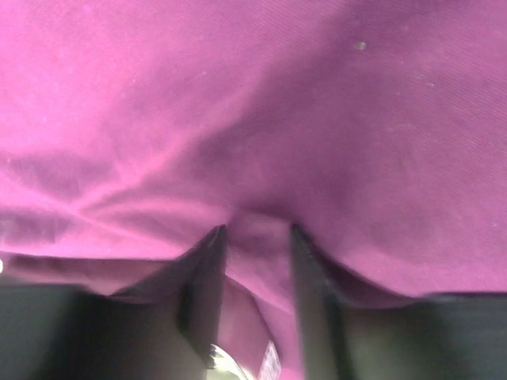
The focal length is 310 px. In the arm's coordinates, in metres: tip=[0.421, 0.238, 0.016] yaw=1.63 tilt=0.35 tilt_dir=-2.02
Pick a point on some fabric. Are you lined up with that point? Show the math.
Fabric: at (162, 120)
Going straight down, the gripper lands at: (258, 227)
Offset right in the picture ≈ -0.040 m
Offset up in the picture ≈ 0.051 m
Picture right, in the arm's axes = (cos(yaw), sin(yaw)) = (cos(1.63), sin(1.63)) = (-0.059, 0.998)
Picture up, in the arm's axes = (-sin(yaw), cos(yaw)) = (-0.998, -0.059)
Move = offset right * picture right + offset up * picture up = -0.040 * (-0.059, 0.998) + 0.051 * (-0.998, -0.059) = (-0.049, -0.043) m
Goal = tip + move = (0.421, 0.238) + (-0.049, -0.043) = (0.372, 0.195) m
Length of the move = sqrt((-0.049)^2 + (-0.043)^2) = 0.065 m
Lined up (within 0.02 m)? 0.065 >= 0.02, so no
